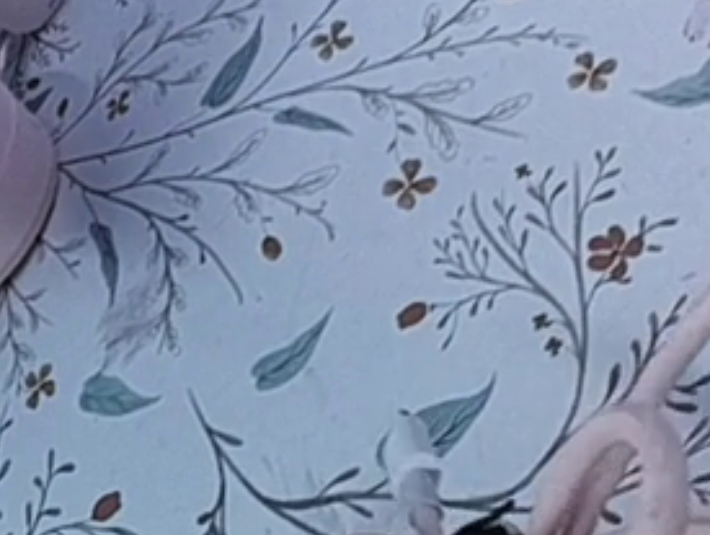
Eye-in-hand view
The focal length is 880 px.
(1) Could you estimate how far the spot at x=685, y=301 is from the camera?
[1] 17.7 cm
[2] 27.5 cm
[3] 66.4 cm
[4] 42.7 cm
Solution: [1] 17.7 cm
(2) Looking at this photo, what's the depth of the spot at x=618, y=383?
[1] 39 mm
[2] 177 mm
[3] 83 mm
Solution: [2] 177 mm
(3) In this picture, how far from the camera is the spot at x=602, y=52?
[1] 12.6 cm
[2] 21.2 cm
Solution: [2] 21.2 cm
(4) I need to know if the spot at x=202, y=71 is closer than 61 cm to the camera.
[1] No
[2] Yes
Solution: [2] Yes
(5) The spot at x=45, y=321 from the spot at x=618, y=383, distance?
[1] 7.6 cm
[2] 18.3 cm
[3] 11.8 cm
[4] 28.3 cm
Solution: [2] 18.3 cm
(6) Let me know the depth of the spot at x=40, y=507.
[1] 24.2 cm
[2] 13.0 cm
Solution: [1] 24.2 cm
